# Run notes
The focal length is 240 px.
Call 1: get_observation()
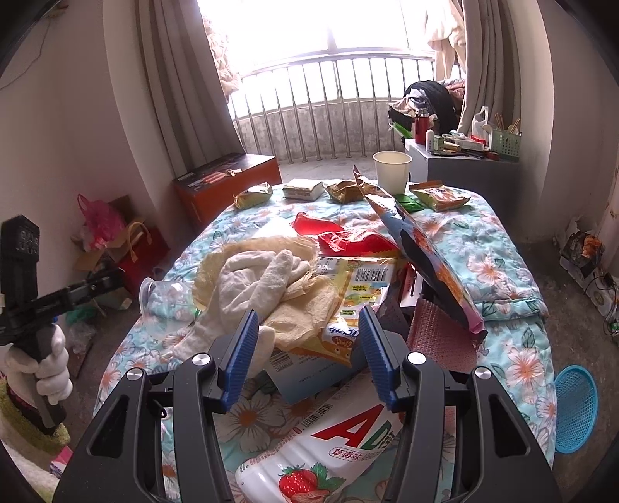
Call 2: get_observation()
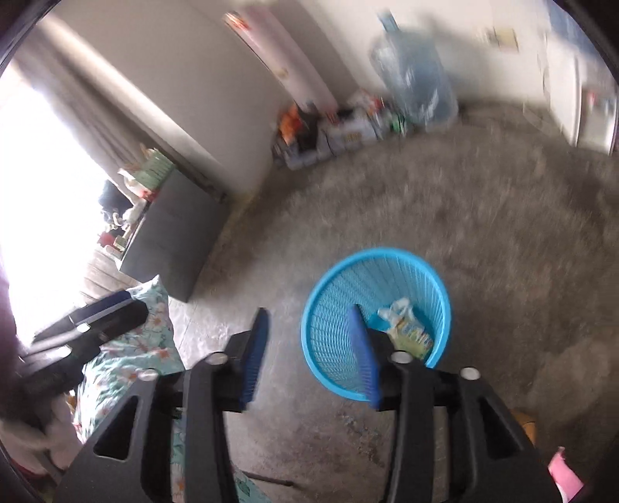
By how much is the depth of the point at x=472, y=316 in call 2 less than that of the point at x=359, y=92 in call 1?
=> 1.368 m
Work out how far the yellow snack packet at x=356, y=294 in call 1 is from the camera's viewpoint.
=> 0.167 m
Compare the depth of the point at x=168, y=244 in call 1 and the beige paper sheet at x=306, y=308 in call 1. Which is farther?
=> The point at x=168, y=244 in call 1
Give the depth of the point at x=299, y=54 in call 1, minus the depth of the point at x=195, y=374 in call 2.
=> 1.579 m
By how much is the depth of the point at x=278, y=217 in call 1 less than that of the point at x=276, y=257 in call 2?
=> 0.436 m
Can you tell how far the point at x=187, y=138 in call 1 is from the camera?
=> 1.186 m
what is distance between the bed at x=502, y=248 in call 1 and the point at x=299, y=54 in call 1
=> 2.358 m
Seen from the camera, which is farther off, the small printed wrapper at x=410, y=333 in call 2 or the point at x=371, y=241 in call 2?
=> The point at x=371, y=241 in call 2
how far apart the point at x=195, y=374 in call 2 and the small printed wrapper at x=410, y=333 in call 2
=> 0.468 m
